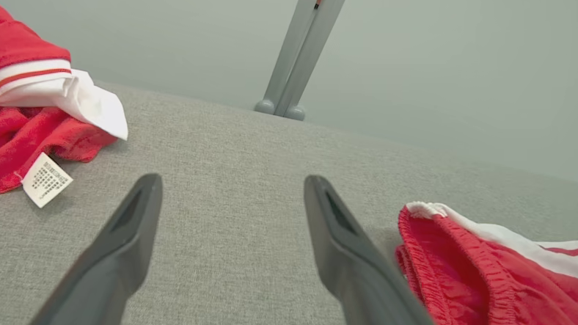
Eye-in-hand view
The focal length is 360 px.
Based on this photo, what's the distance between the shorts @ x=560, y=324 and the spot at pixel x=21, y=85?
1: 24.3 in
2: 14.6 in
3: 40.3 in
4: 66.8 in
2
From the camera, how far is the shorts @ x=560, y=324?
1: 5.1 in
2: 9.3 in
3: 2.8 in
2
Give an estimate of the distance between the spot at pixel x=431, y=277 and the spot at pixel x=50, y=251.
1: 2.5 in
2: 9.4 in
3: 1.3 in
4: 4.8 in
2
